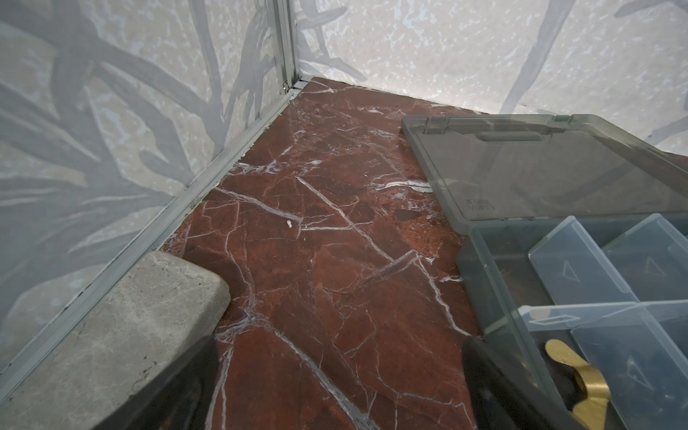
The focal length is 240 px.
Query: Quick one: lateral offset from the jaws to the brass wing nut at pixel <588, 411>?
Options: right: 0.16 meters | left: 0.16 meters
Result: right: 0.16 meters
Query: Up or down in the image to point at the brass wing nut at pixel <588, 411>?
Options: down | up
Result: down
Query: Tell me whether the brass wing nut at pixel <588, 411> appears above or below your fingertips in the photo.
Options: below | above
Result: below
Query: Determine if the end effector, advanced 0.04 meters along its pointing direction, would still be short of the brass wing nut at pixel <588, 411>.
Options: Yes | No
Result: No
